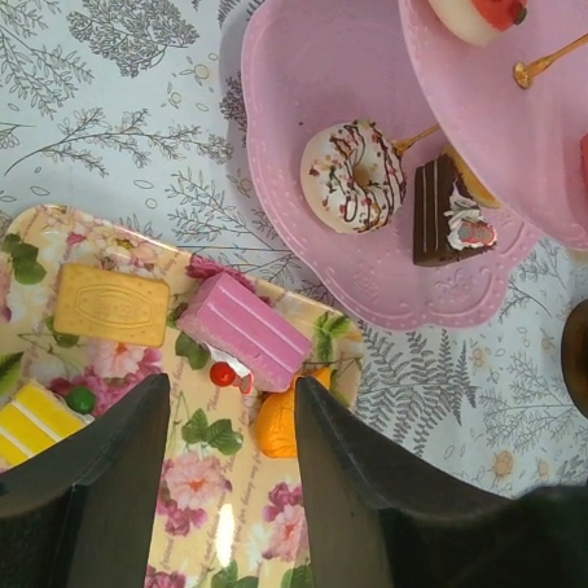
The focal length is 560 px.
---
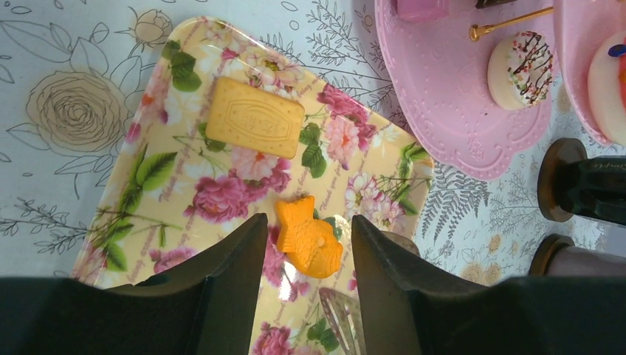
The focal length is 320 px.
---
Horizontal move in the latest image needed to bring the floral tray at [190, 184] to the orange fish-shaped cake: right.
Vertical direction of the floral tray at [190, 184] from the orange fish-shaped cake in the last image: up
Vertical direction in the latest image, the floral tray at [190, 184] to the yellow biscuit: up.
